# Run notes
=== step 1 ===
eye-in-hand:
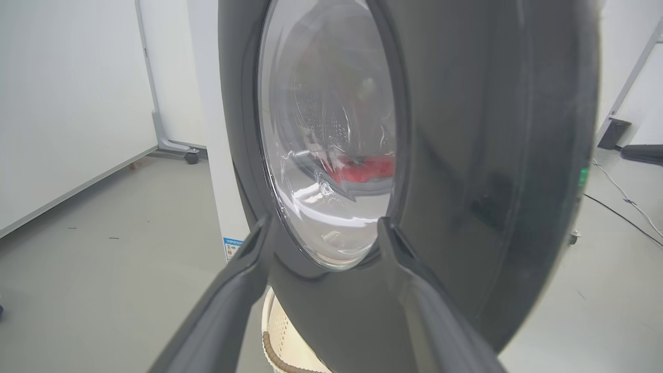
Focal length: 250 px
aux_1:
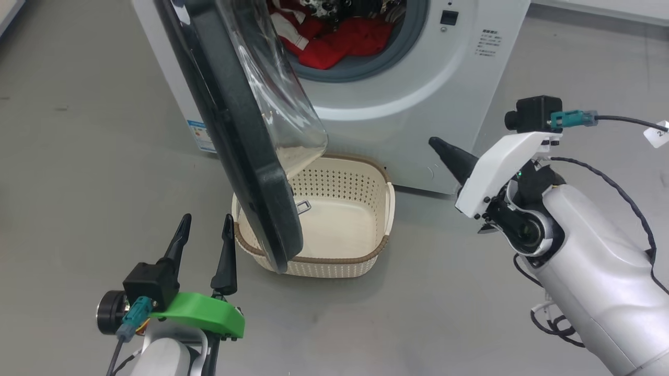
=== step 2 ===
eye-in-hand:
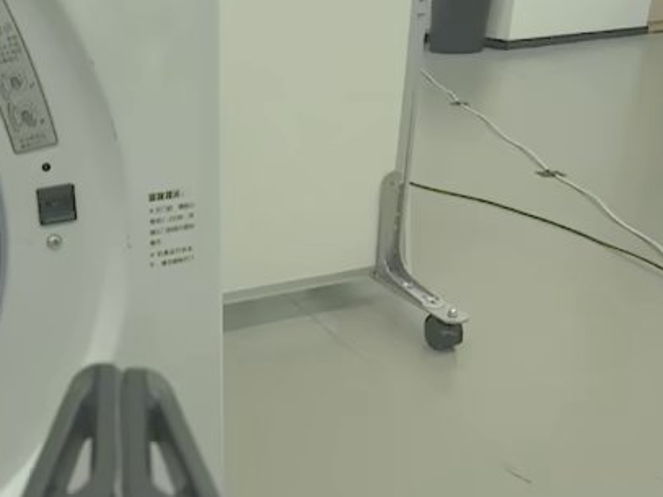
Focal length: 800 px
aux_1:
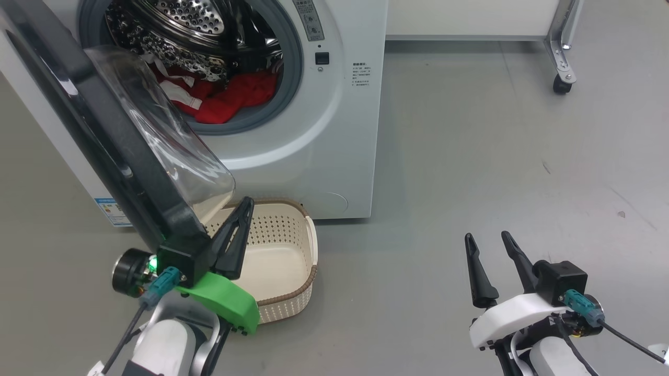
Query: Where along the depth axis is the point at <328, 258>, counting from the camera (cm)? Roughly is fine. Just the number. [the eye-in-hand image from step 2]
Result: 132
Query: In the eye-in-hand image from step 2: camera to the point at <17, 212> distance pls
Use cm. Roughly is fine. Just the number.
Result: 41
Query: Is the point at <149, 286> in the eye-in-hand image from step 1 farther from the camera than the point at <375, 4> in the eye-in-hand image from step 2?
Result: No.
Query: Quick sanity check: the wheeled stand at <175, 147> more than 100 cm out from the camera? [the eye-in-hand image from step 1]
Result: Yes.
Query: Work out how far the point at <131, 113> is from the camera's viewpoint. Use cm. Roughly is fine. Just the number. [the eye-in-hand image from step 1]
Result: 103
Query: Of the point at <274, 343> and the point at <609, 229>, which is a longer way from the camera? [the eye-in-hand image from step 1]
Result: point at <609, 229>
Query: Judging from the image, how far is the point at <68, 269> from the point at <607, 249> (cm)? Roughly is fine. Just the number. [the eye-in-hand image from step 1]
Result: 186
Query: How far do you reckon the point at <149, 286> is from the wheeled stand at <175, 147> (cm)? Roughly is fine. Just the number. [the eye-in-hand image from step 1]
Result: 89
